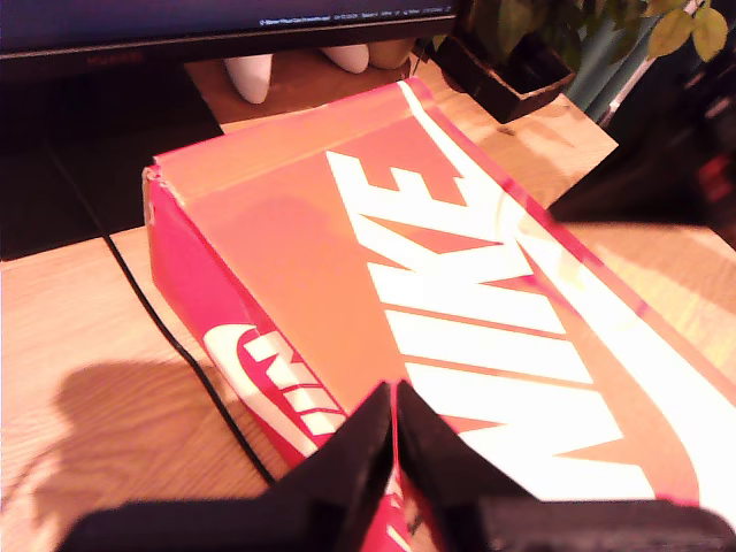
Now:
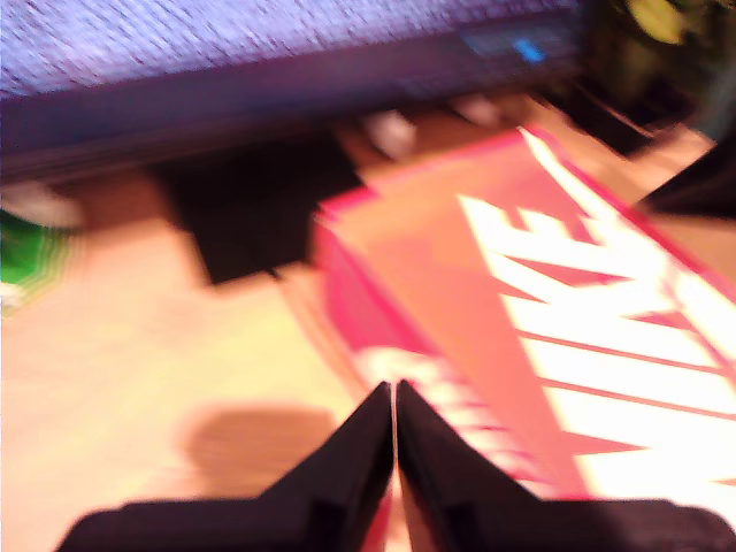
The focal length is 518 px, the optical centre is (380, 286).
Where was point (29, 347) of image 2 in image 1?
out of view
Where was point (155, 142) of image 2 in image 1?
out of view
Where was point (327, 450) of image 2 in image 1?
on the gripper
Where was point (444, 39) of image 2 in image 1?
out of view
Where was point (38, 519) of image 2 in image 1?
out of view
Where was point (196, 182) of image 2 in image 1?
out of view
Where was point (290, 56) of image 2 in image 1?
out of view
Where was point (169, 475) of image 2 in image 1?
out of view
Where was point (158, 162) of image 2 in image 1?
out of view
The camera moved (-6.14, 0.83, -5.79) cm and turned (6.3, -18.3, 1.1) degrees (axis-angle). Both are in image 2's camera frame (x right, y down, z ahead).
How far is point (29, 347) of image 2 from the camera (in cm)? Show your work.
Same point in image 1: out of view, so can't triangulate
Estimated depth ≈ 42.8 cm
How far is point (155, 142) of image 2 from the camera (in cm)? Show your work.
Same point in image 1: out of view, so can't triangulate
Estimated depth ≈ 33.6 cm
